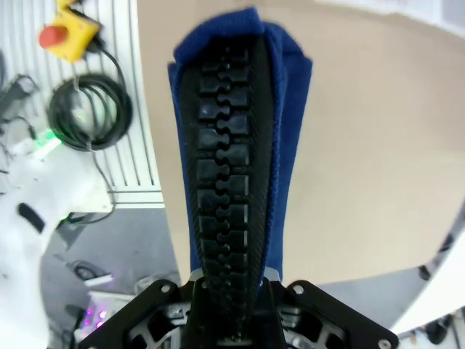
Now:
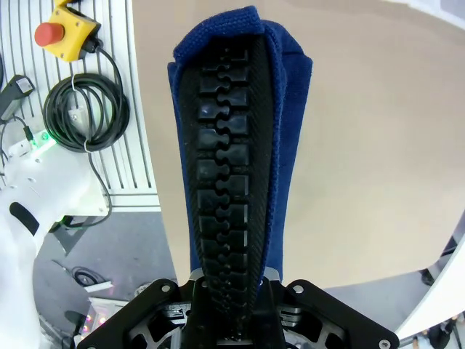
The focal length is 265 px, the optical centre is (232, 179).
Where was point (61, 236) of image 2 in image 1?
[63, 231]
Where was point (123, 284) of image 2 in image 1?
[123, 277]
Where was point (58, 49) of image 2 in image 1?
[61, 50]
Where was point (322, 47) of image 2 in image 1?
[322, 53]
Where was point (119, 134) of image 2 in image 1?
[123, 133]
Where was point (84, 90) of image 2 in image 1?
[88, 90]
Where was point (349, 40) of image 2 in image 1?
[348, 46]
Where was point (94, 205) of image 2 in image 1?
[98, 202]
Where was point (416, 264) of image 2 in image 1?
[413, 261]
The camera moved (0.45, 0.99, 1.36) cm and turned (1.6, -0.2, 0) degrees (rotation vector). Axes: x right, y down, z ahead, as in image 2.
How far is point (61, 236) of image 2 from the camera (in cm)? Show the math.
Same point in image 1: (63, 231)
Lens distortion: too large to triangulate
Estimated depth ≈ 108.5 cm
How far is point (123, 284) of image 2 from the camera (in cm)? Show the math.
Same point in image 1: (123, 277)
Lens distortion: too large to triangulate
Estimated depth ≈ 187.3 cm
